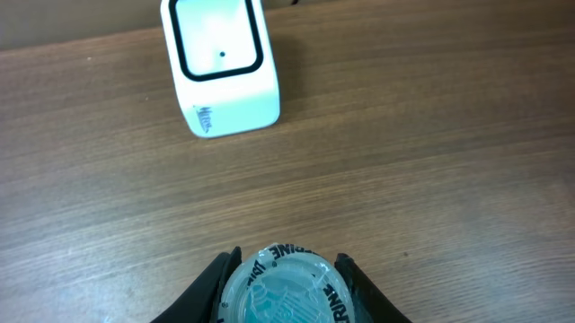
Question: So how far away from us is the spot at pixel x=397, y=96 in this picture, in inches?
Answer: 12.9 in.

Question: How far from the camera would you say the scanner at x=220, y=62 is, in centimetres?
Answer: 25.6 cm.

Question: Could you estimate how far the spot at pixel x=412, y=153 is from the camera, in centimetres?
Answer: 30.1 cm.

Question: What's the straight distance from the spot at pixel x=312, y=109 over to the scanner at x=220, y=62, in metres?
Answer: 0.112 m.

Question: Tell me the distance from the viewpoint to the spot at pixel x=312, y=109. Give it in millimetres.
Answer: 320 mm.

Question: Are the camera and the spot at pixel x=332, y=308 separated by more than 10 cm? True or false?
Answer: False.

